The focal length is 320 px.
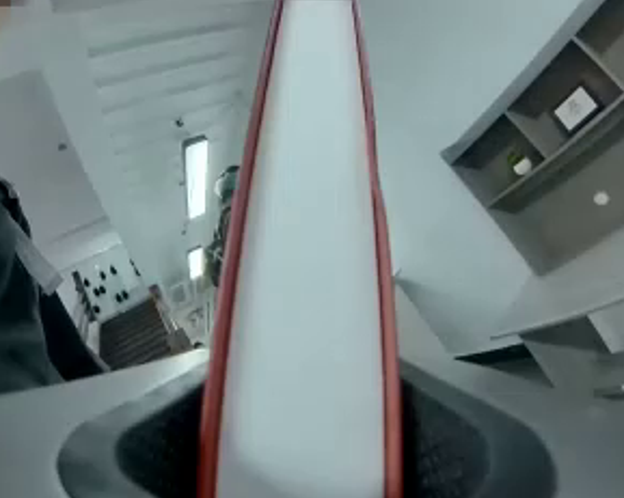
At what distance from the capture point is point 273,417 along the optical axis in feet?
0.26

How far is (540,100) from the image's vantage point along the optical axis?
896mm

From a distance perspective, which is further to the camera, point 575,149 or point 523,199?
point 523,199

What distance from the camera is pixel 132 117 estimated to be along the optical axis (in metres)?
2.05

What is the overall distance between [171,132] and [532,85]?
2.49m

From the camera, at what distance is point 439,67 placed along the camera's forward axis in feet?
3.75

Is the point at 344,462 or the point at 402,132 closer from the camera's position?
the point at 344,462

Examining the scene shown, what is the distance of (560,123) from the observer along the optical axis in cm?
88.2

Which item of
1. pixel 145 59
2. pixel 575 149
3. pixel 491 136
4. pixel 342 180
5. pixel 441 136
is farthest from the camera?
pixel 145 59

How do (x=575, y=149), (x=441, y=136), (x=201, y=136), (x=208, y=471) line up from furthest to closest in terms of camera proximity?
(x=201, y=136) > (x=441, y=136) > (x=575, y=149) > (x=208, y=471)

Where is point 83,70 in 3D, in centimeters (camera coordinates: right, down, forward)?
(-125.7, -93.0, 137.6)

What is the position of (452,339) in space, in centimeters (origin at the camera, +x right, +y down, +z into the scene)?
(83.4, 55.9, 189.0)

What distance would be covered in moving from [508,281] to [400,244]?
0.64 metres

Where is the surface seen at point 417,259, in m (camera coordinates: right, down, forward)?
(0.597, 0.070, 1.818)

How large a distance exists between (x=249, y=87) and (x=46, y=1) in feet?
5.26

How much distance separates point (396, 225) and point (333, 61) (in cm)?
177.5

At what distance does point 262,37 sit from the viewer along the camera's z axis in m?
1.93

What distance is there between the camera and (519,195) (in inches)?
44.58

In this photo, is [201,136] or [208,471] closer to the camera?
[208,471]

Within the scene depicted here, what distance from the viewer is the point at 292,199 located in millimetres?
99

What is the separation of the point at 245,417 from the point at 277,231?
51 millimetres

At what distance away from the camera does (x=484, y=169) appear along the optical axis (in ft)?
3.90

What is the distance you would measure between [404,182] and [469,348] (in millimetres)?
1039
